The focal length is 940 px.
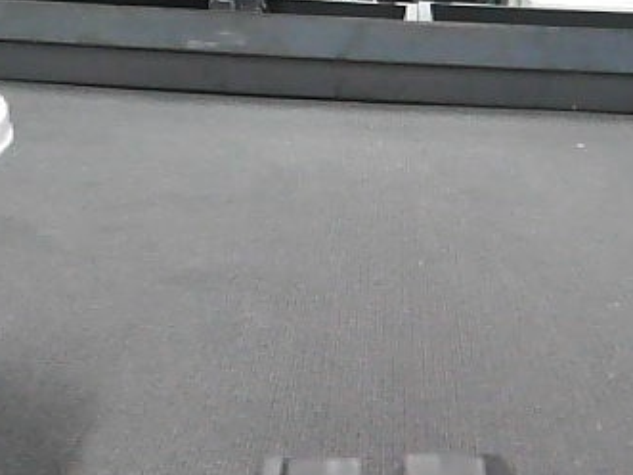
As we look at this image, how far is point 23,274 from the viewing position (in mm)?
553

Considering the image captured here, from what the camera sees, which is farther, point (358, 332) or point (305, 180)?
point (305, 180)

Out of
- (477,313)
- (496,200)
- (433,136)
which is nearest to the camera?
(477,313)

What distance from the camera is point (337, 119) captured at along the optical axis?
948 mm

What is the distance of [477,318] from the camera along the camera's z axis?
503 mm

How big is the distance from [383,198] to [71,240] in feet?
0.74

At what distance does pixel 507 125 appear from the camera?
3.077 ft

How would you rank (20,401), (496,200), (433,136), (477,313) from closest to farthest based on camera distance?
(20,401), (477,313), (496,200), (433,136)

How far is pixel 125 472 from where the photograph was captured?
366mm

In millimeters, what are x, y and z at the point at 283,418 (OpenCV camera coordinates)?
(-14, 77, 405)

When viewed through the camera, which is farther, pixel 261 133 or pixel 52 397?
pixel 261 133

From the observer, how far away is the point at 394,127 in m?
0.93

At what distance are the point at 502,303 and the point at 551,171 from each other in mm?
283

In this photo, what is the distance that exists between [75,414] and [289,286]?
165mm

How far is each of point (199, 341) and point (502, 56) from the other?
60.6cm

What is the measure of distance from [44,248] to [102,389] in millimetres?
190

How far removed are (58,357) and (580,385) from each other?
0.25 metres

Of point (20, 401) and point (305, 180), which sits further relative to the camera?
point (305, 180)

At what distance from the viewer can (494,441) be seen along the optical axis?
39.0cm

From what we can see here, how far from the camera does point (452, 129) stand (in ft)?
3.02

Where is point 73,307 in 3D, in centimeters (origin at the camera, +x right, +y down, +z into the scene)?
(-12.8, 3.7, 51.1)

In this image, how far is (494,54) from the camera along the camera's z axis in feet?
3.19

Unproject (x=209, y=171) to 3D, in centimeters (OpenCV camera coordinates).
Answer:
(-8.4, -5.2, 75.6)
